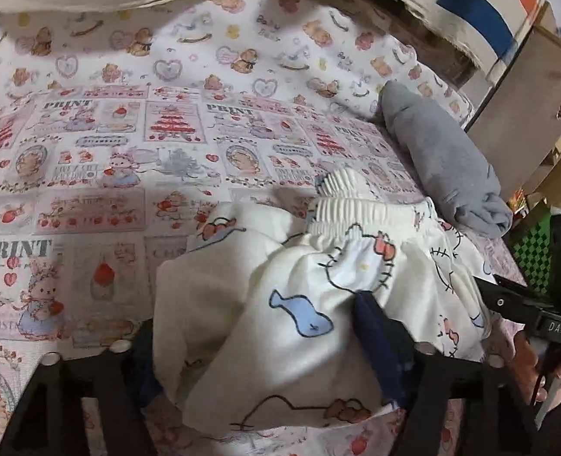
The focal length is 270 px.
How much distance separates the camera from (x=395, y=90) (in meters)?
0.367

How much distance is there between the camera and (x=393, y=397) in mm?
64

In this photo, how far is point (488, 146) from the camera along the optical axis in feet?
1.580

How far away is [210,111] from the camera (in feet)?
0.802

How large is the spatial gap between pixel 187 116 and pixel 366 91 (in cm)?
29.6

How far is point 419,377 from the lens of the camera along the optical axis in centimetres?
6.3

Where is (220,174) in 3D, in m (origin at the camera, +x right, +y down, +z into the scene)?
(-0.044, -0.040, 0.192)

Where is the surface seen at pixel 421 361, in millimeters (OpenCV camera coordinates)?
(44, 42, 67)

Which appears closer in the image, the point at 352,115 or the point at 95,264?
the point at 95,264

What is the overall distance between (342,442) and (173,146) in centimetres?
22.8

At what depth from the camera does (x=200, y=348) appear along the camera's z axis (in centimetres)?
8.3

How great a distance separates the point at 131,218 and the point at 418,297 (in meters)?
0.157

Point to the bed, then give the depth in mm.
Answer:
(108, 176), 148 mm

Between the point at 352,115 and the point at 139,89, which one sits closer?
the point at 139,89

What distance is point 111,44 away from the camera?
0.650 feet

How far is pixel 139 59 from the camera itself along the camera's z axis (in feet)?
0.755

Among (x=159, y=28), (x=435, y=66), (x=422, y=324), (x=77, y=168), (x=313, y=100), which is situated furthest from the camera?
(x=435, y=66)

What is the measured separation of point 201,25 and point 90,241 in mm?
255

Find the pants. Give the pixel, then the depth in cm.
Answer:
(281, 302), 9.2 cm
